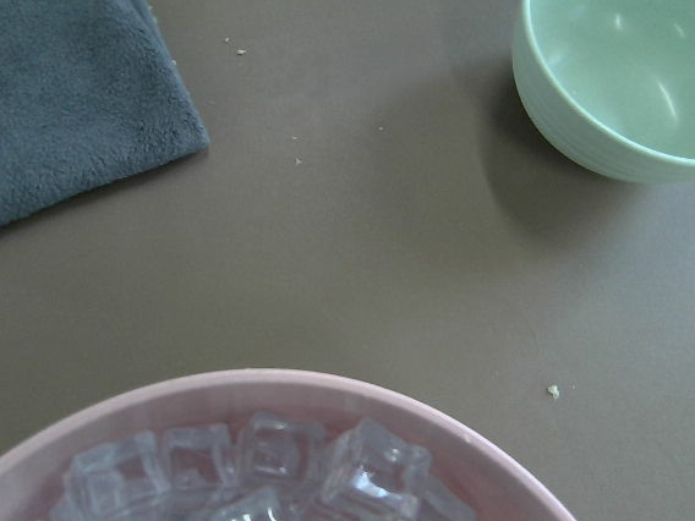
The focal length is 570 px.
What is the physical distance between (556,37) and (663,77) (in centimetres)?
6.4

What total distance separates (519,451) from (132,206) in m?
0.203

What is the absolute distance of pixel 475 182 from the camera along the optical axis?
0.285 metres

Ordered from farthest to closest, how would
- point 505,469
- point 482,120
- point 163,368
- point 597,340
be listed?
point 482,120 > point 597,340 > point 163,368 > point 505,469

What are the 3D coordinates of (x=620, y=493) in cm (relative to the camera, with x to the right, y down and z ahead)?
(11.8, 10.0, 24.4)

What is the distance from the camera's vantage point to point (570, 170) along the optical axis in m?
0.294

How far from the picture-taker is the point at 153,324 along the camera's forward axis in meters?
0.241

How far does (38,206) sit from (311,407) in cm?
16.2

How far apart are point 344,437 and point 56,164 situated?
0.173 metres

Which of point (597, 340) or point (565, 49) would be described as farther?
point (565, 49)

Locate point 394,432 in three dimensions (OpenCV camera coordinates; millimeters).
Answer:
(14, 50, 164)

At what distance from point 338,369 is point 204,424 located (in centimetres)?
9.0

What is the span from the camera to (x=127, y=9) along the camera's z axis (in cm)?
27.3

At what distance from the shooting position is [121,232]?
0.252 meters

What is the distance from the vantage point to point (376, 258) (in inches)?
10.42

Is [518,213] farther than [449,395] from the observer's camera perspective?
Yes

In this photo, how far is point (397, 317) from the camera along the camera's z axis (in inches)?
10.11

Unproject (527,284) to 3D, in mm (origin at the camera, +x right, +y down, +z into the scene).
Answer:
(86, 11, 270)

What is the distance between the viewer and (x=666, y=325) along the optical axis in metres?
0.273

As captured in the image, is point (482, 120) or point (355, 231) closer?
point (355, 231)

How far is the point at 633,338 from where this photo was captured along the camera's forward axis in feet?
0.882

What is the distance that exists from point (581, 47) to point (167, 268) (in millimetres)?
240

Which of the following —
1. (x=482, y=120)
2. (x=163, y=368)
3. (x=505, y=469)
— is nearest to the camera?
(x=505, y=469)
